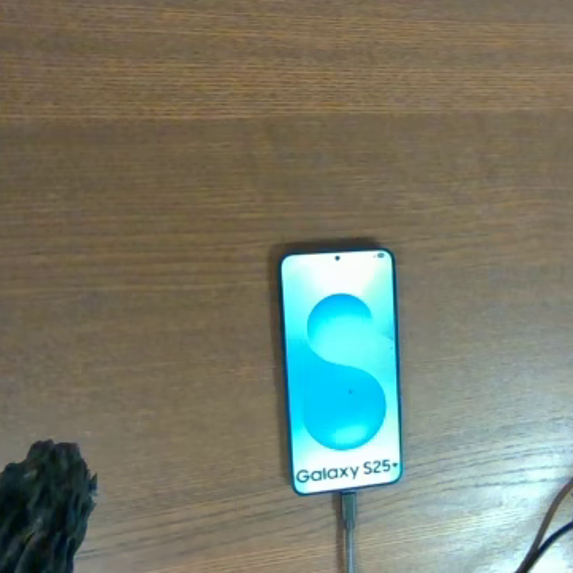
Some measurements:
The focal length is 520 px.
**The smartphone near (338, 285) — how long is it?**
0.155 m

**How far should the jaws open to grab the smartphone near (338, 285)?**
0.072 m

